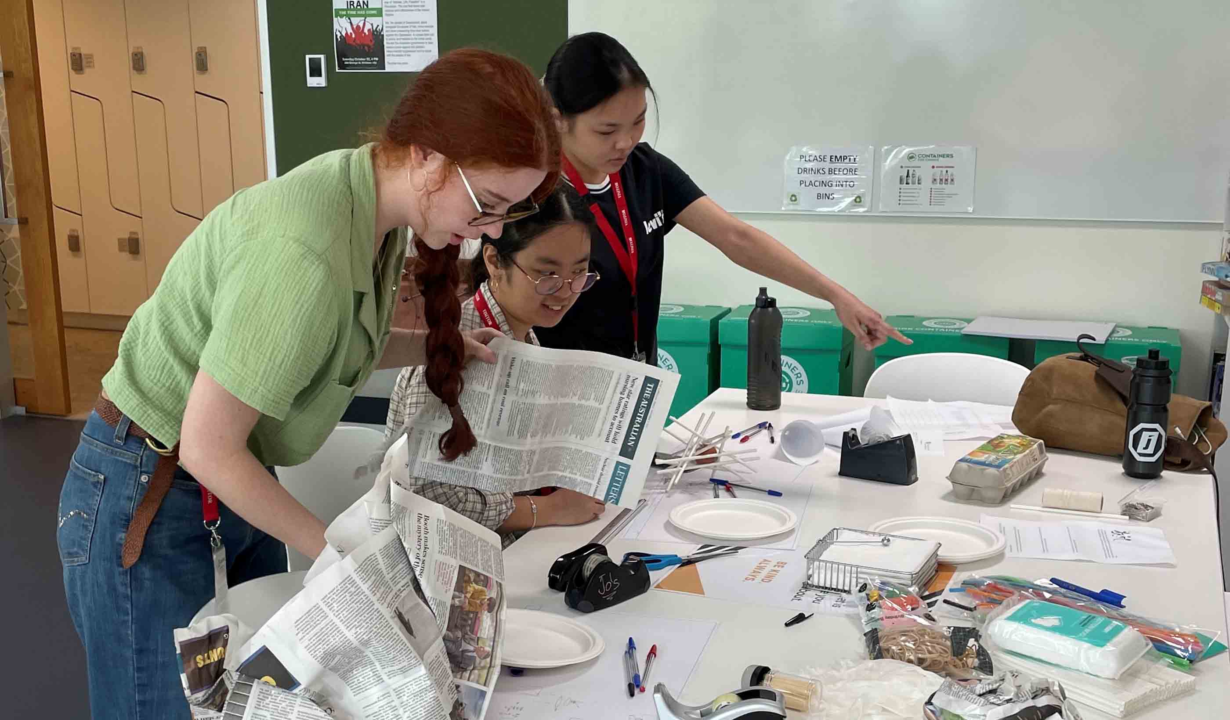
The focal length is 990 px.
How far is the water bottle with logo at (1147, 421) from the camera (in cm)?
188.7
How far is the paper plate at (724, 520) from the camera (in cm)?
165.6
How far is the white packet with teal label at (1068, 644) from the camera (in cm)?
112.6
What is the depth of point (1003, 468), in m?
1.786
